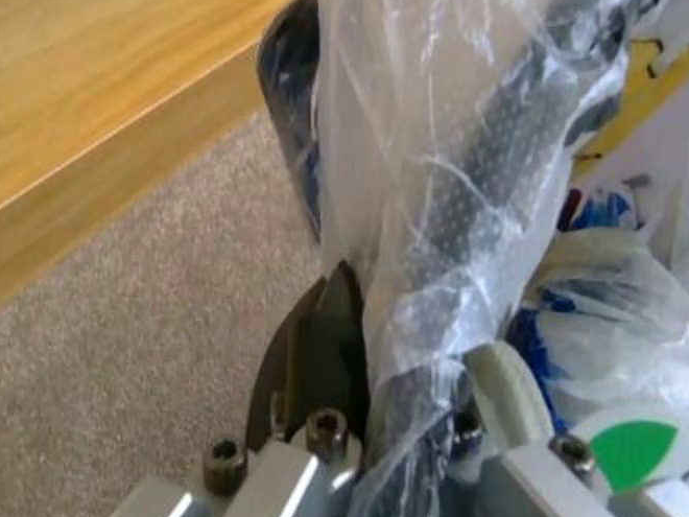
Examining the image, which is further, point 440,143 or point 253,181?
point 253,181

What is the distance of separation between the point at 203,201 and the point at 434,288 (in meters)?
0.379

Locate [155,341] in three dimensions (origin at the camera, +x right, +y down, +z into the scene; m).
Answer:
(-0.147, 0.048, 0.383)

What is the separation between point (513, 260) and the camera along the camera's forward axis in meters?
0.107

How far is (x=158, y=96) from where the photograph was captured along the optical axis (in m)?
0.358

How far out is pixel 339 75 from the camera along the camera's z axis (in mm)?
123

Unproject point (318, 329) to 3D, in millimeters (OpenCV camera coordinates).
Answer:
(-6, 12, 115)

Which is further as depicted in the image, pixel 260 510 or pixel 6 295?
pixel 6 295

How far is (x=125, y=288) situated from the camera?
0.388 m

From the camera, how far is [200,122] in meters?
0.428

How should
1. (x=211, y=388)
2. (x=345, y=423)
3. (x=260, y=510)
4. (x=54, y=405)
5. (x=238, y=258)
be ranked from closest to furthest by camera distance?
(x=260, y=510) < (x=345, y=423) < (x=54, y=405) < (x=211, y=388) < (x=238, y=258)

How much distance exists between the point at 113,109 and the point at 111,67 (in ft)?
0.095

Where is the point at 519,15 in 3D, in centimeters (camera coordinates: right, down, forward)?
(3.3, -3.5, 10.2)

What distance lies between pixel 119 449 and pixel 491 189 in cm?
32.6

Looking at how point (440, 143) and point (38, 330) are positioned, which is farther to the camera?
point (38, 330)

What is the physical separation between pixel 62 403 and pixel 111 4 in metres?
0.221

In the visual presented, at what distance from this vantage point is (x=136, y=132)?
0.355 meters

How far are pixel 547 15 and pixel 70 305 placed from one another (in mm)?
364

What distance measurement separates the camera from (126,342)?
0.373 metres

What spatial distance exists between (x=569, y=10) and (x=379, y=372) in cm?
6.3

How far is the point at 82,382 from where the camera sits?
34.9cm

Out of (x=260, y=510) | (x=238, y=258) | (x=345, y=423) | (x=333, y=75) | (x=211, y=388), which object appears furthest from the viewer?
(x=238, y=258)

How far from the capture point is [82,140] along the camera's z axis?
0.320m
